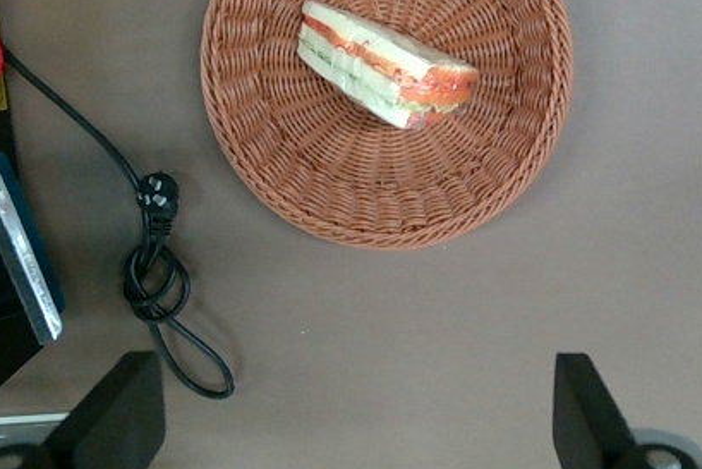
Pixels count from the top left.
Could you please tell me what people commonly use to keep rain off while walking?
An umbrella

Forward gap along the tool axis between gripper tips and the basket at x=388, y=179? A rough figure will do.
42 cm

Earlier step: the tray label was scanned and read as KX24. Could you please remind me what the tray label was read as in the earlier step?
The tray label was read as KX24.

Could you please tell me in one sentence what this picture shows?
The picture shows a sandwich in a round woven basket on a grey surface, with a coiled black power cable to the left and dark gripper fingers at the bottom edge.

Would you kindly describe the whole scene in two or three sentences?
A round brown wicker basket holding a layered sandwich sits near the top of a plain grey surface. To its left lies a black cable with a plug, looped into a loose knot, beside some partly visible dark equipment. Two dark gripper fingers reach in from the bottom corners.

Does the direction the gripper faces take it within 3.1 cm of the basket at x=388, y=179? Return a boolean.
false

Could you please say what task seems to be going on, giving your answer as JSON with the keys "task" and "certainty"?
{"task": "possibly picking up the sandwich from the woven basket or having just placed it there", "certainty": "low"}

